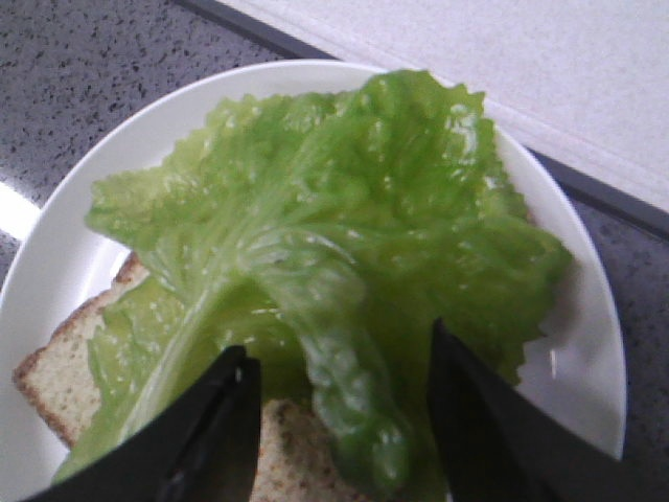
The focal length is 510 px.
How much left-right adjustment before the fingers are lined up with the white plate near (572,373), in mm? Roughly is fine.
61 to the right
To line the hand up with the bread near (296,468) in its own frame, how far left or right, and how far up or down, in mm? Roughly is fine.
12 to the left and 33 down
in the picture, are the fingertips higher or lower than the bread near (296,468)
higher
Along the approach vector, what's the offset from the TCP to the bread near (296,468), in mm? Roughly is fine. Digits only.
8
